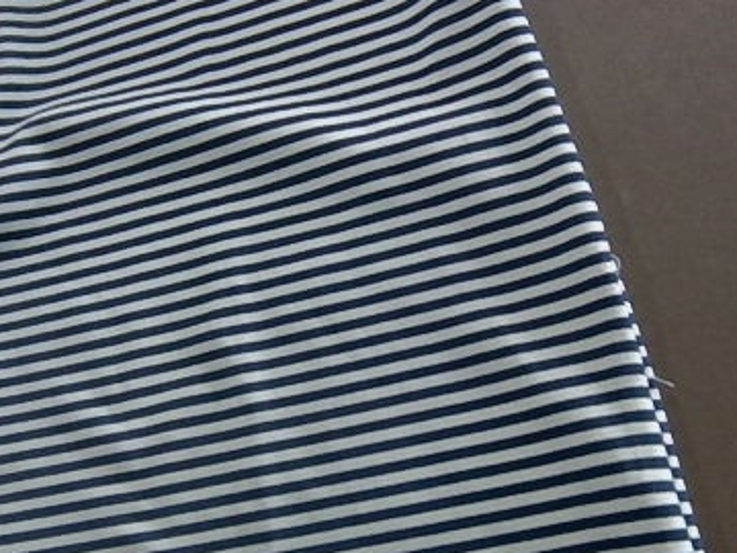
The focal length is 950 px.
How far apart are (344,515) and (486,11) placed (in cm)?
15.8

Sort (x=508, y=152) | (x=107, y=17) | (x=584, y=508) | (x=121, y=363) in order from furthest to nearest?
(x=107, y=17)
(x=121, y=363)
(x=508, y=152)
(x=584, y=508)

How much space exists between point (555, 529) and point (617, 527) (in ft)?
0.06

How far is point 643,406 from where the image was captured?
24.4 centimetres

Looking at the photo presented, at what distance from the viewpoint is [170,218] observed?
0.31 metres

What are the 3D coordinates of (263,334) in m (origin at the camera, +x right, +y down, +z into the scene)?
(-0.032, 0.018, 0.289)

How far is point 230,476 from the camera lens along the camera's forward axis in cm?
27.8

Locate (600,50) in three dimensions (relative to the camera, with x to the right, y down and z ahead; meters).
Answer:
(0.070, -0.068, 0.285)

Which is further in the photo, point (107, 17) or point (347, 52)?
point (107, 17)

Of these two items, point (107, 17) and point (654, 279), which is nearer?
point (654, 279)

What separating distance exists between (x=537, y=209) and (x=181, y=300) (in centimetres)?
11.4

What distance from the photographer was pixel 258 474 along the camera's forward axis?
0.28 meters

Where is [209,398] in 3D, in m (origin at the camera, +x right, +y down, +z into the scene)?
(-0.048, 0.037, 0.288)

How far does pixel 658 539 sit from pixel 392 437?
78 mm

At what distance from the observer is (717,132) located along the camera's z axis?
0.877 feet

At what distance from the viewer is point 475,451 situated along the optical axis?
25.9cm

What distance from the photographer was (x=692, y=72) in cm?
27.5

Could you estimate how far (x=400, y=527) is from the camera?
10.18 inches

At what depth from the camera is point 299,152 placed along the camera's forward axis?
30.0 centimetres

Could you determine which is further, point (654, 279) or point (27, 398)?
point (27, 398)

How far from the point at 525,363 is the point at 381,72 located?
10.6cm

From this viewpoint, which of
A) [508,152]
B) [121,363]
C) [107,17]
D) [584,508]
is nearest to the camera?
[584,508]

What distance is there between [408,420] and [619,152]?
3.91 inches
